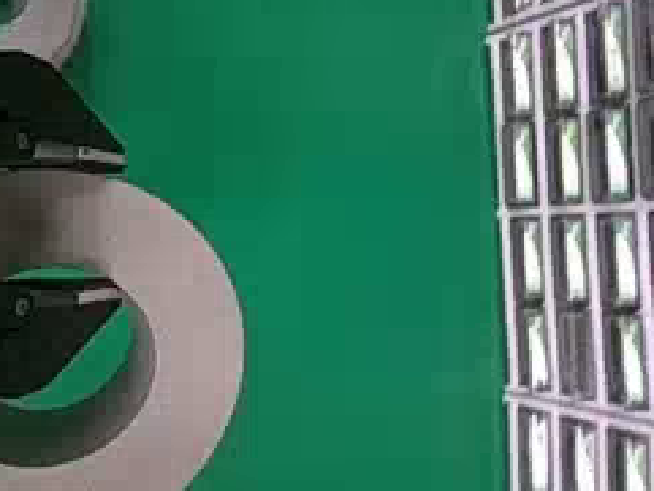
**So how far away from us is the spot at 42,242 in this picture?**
roughly 0.147 meters

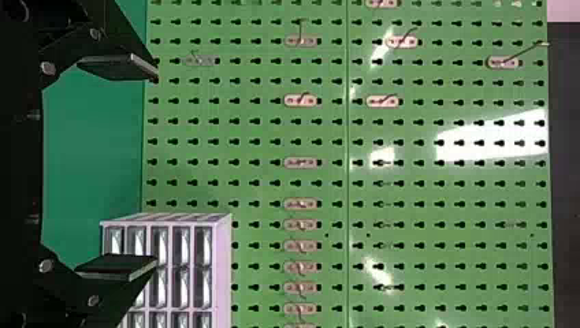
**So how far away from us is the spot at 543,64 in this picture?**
roughly 0.724 meters

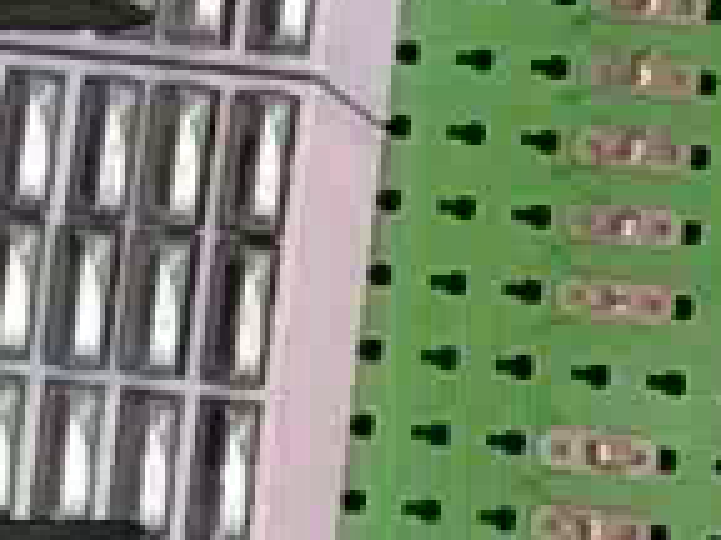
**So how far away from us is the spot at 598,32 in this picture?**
roughly 0.705 meters

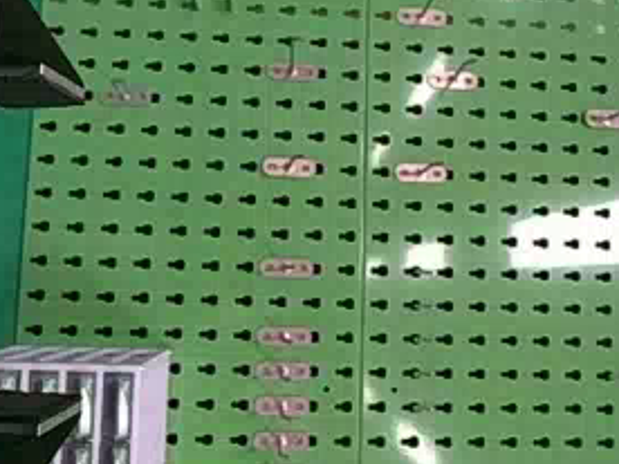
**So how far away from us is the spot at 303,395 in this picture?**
roughly 0.699 meters

